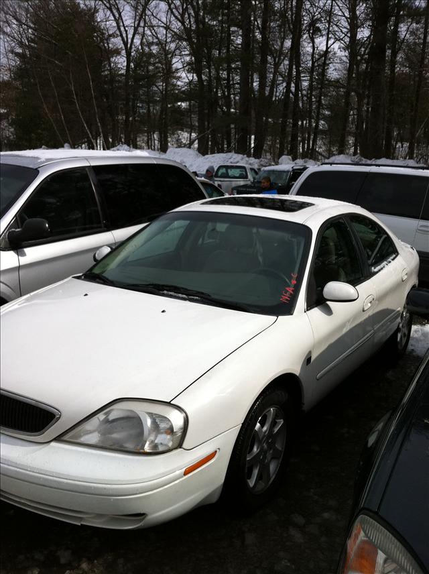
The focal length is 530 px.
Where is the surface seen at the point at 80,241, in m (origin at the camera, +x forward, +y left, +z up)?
(4.78, 1.20, 0.40)

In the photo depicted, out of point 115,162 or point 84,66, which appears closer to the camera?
point 115,162

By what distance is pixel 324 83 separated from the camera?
33344mm

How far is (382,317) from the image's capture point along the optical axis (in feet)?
14.0

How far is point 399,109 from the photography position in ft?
103

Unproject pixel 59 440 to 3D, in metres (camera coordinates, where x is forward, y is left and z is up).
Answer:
(2.27, 0.66, -0.65)

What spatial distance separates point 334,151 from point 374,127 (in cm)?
2198

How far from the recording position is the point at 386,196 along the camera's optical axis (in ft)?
23.3

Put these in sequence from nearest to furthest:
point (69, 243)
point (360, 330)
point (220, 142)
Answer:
point (360, 330), point (69, 243), point (220, 142)

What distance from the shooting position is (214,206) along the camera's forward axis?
4059mm

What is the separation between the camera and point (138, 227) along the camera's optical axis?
537 cm

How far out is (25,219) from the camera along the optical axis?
4398 millimetres

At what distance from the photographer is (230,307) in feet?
10.2

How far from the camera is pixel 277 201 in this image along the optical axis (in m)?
4.19

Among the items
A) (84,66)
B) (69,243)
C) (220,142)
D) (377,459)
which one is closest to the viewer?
(377,459)

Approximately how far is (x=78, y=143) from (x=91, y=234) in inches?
1403

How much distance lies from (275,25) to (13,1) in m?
14.9

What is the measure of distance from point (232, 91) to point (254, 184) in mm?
24499

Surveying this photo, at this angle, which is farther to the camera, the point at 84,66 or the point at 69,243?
the point at 84,66

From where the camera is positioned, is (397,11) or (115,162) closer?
(115,162)

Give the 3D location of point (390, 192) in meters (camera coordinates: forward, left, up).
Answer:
(7.10, -2.34, 1.26)

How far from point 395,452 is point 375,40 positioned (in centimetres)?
1981

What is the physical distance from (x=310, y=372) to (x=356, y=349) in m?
0.78
